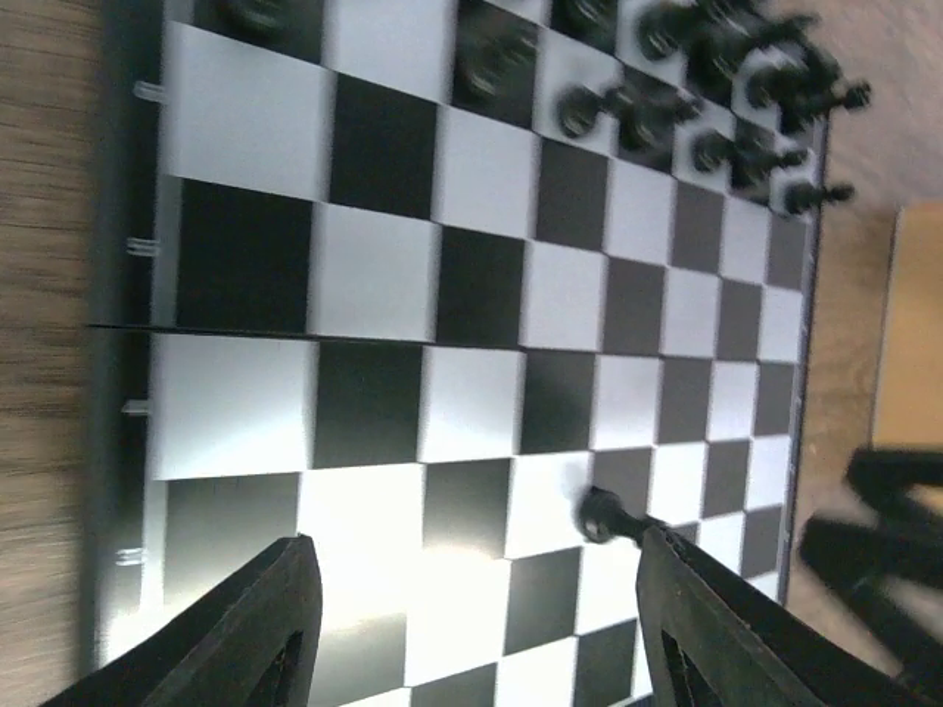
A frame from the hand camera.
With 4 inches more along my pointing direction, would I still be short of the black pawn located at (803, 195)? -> Yep
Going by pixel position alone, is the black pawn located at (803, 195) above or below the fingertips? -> Above
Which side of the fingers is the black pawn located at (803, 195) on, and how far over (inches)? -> Right 5.4 inches
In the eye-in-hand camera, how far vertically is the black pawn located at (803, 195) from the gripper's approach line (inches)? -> Up 1.3 inches
